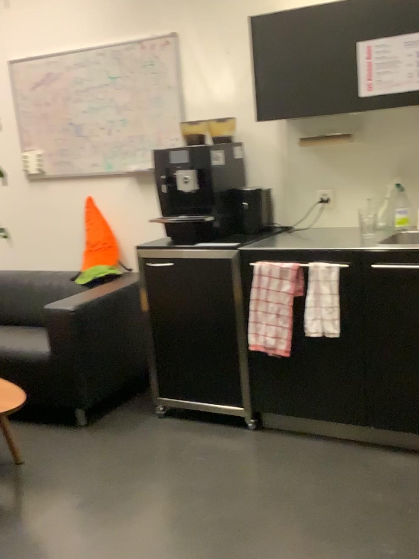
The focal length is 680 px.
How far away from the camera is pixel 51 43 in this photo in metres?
4.06

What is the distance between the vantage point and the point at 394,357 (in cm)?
282

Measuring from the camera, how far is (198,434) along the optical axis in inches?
130

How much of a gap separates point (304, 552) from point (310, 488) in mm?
437

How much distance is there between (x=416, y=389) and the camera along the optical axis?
2.80 m

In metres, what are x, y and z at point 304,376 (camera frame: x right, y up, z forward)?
(0.43, -0.44, 3.06)

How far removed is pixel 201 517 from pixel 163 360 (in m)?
1.11

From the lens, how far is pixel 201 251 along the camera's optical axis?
125 inches

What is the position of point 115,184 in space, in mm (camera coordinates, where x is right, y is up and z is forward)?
(-551, 553, 4041)

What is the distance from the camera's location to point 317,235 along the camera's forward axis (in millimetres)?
3382

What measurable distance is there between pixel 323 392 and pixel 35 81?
8.40ft

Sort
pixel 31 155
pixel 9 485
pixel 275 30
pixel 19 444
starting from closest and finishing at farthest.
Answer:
pixel 9 485 < pixel 275 30 < pixel 19 444 < pixel 31 155

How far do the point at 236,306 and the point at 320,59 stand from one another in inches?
44.6

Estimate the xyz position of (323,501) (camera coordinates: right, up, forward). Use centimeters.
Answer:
(43, -84, 255)

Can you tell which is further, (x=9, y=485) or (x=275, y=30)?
(x=275, y=30)

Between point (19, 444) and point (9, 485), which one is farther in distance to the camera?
point (19, 444)

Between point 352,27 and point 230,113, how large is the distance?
2.92 feet

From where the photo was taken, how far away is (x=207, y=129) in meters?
3.46

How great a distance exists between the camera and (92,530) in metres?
2.50

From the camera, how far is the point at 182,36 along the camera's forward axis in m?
3.65

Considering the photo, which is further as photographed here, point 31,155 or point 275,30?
point 31,155

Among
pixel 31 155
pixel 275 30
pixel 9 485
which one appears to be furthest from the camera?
pixel 31 155

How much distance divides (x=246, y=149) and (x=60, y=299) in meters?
1.23
